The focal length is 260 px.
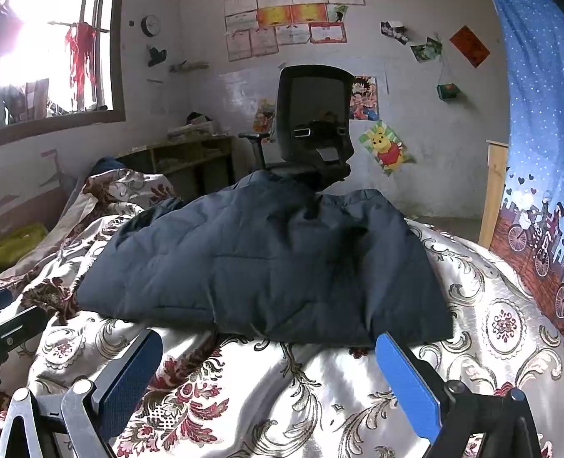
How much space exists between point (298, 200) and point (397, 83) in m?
1.850

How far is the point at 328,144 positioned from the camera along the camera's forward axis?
1162 mm

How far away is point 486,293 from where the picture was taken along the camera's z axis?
0.250 m

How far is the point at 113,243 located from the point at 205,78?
6.495 ft

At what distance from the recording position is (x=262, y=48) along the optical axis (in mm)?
1644

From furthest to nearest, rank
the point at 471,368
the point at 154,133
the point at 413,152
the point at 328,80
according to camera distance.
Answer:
the point at 413,152
the point at 154,133
the point at 328,80
the point at 471,368

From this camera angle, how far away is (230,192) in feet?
1.180

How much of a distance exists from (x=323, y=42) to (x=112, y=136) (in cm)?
160.4

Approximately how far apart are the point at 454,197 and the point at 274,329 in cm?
215.5

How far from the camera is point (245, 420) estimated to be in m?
0.193

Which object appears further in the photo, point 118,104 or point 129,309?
point 118,104

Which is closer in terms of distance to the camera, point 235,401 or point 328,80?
point 235,401

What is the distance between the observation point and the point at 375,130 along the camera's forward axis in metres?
1.757

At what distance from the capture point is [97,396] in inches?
2.07

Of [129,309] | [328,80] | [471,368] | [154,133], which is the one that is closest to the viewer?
[471,368]

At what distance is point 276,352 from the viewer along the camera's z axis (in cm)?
26.5

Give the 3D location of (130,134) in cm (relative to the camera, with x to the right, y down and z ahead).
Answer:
(-89.1, -59.6, 126.8)

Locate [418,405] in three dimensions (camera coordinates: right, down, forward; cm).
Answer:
(4.8, 5.8, 6.2)

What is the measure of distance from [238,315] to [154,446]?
168 mm

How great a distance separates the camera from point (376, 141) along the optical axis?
5.853ft

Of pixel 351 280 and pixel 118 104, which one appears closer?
pixel 351 280

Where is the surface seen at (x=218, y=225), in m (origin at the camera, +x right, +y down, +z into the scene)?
(-0.076, -0.005, 0.303)

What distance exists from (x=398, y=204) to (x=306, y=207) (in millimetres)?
1817
